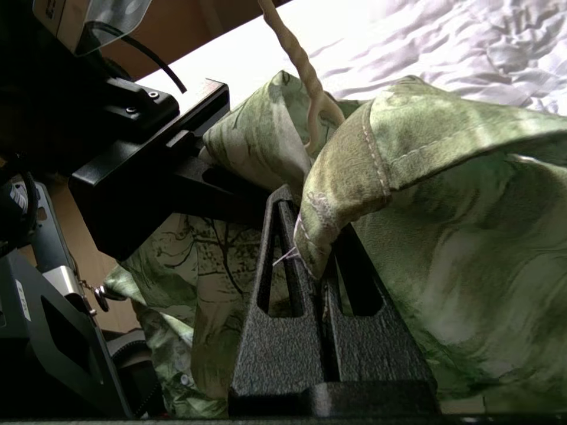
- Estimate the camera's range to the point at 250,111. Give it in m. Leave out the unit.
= 0.167
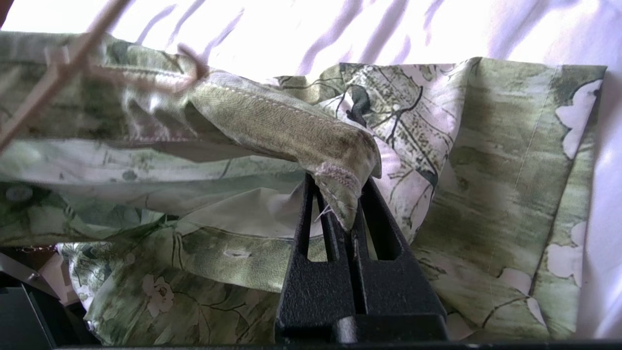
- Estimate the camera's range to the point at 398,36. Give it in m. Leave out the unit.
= 0.246
